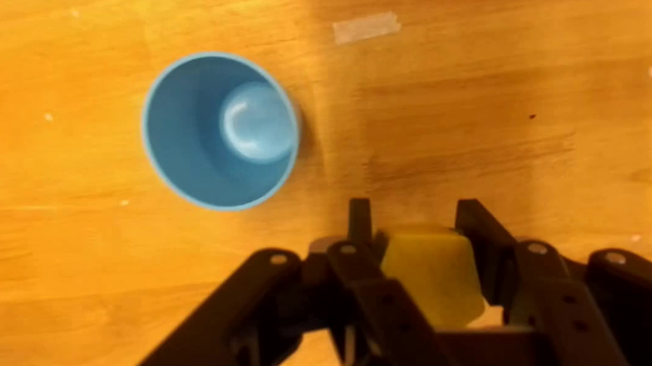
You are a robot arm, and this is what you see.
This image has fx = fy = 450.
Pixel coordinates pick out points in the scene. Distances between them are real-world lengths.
Please estimate how far the spot at pixel (417, 319) lies from the spot at pixel (218, 147). As the crow flies, the spot at pixel (417, 319) to the spot at pixel (218, 147) is 233 mm.
Let me know the depth of the spot at pixel (288, 281). The spot at pixel (288, 281) is at a depth of 112 mm.
Camera distance of the spot at pixel (171, 172)? The distance from the camera to the spot at pixel (171, 172) is 246 mm.
Work out how far the spot at pixel (603, 322) is from the camera's viewpoint. From the viewpoint of this photo, the spot at pixel (603, 322) is 89 mm away.
Looking at this photo, what's the depth of the spot at pixel (181, 32)? The spot at pixel (181, 32) is at a depth of 305 mm.
What distance separates the spot at pixel (305, 139) from the spot at pixel (171, 172)? The actual distance between the spot at pixel (305, 139) and the spot at pixel (171, 172) is close to 95 mm.
Tell me how far into the scene the spot at pixel (305, 139) sits, measured from the camera. The distance between the lens and the spot at pixel (305, 139) is 307 mm.
What is the distance between the camera and the spot at pixel (417, 319)? The spot at pixel (417, 319) lies at roughly 90 mm from the camera.
